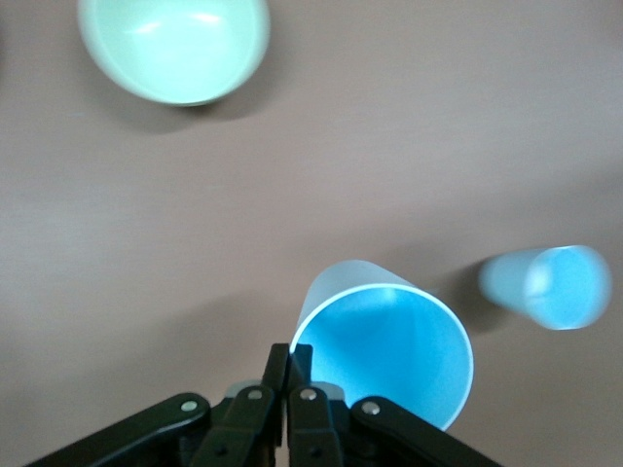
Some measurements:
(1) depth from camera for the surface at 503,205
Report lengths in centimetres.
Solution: Roughly 42.0 centimetres.
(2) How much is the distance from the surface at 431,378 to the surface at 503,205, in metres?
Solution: Roughly 0.299 metres.
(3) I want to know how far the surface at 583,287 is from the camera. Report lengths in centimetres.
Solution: Roughly 35.0 centimetres.
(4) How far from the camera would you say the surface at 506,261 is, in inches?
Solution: Roughly 15.4 inches.
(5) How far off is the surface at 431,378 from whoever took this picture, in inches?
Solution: Roughly 7.4 inches.
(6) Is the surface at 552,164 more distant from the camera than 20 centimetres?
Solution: Yes.
